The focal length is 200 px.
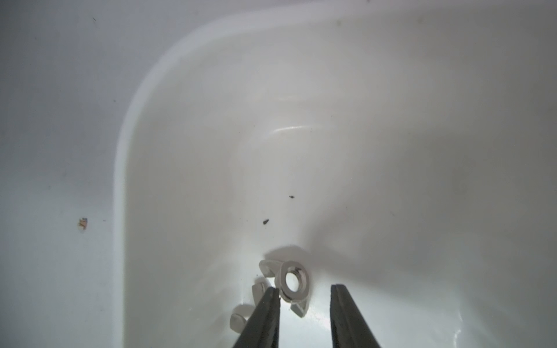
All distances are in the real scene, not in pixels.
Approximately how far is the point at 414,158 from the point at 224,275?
131 millimetres

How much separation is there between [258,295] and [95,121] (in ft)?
0.53

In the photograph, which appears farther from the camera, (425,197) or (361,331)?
(425,197)

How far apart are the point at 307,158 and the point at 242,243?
0.213 feet

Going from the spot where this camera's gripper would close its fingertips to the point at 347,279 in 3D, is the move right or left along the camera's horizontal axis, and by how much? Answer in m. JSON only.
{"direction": "right", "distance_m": 0.032}

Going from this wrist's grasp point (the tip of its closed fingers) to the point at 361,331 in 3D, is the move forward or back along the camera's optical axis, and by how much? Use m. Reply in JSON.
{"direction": "back", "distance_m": 0.033}

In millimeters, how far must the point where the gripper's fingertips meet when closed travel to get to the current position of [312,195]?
48

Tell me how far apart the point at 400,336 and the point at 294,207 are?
0.09m

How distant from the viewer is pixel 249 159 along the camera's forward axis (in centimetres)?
11.7

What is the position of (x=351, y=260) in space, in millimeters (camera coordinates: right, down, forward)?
(39, 44, 113)

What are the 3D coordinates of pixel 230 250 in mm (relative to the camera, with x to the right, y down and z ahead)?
(-34, 43, 126)

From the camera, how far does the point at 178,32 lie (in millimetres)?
127

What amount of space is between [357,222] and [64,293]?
22.4 centimetres

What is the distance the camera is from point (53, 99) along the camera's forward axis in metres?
0.15

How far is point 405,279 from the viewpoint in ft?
0.35

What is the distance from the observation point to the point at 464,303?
10.2 centimetres

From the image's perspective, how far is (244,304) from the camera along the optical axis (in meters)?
0.13

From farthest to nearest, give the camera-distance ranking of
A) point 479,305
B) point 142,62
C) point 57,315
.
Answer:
point 57,315
point 142,62
point 479,305

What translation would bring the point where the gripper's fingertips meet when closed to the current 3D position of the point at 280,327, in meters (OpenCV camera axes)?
(-0.007, 0.037, 0.028)

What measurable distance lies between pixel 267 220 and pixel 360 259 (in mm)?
58

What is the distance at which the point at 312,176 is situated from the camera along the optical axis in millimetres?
113

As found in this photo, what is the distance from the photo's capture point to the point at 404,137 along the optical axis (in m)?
0.10

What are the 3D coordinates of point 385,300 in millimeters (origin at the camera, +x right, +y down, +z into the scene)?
(58, 64, 110)

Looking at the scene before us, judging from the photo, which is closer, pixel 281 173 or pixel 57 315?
pixel 281 173

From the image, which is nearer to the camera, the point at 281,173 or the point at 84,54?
the point at 281,173

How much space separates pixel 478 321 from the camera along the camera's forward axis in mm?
101

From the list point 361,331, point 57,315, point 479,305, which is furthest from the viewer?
point 57,315
